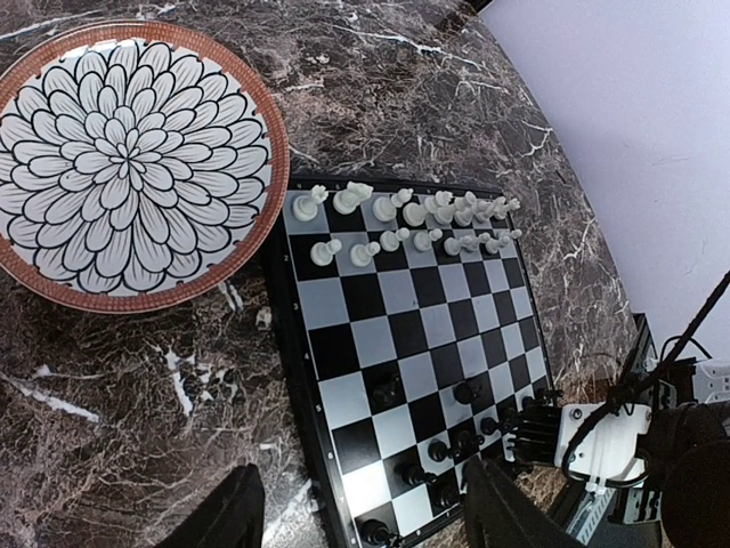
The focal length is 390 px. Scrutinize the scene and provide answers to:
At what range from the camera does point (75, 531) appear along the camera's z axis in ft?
0.481

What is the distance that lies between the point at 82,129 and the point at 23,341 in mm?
137

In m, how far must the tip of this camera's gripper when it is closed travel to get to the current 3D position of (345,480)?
0.155

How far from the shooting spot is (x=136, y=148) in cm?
21.7

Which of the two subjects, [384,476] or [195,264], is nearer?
[195,264]

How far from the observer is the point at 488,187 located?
16.73 inches

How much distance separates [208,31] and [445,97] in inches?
11.20

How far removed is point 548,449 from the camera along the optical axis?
0.611 feet

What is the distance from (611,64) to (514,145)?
31.3 centimetres

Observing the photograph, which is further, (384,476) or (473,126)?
(473,126)

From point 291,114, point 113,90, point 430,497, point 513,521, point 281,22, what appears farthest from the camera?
point 281,22

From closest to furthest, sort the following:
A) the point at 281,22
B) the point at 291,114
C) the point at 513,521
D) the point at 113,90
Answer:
the point at 513,521 < the point at 113,90 < the point at 291,114 < the point at 281,22

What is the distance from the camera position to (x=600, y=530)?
1.285 feet

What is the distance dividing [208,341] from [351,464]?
119 millimetres

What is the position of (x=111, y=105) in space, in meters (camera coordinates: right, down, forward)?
(-0.165, -0.115, 0.213)

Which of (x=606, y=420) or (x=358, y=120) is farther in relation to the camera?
(x=358, y=120)

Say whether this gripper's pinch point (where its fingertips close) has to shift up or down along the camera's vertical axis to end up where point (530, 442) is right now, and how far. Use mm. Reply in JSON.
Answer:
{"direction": "down", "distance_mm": 40}

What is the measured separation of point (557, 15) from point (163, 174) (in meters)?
0.748

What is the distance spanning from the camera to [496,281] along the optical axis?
1.174 feet

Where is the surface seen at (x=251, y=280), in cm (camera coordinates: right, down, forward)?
(-6.8, 0.3, 25.0)

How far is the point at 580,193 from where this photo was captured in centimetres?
59.0

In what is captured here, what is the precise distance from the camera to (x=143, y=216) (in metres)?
0.211

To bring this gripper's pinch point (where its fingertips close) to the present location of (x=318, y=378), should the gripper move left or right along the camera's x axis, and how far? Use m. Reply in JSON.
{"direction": "left", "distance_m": 0.025}

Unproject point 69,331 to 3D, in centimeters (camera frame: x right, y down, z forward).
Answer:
(-16.2, 3.2, 17.9)

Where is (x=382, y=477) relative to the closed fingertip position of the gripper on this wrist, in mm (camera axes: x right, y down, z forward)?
(16, 82, 148)

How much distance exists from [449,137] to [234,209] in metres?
0.277

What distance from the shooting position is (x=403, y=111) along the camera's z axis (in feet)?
1.250
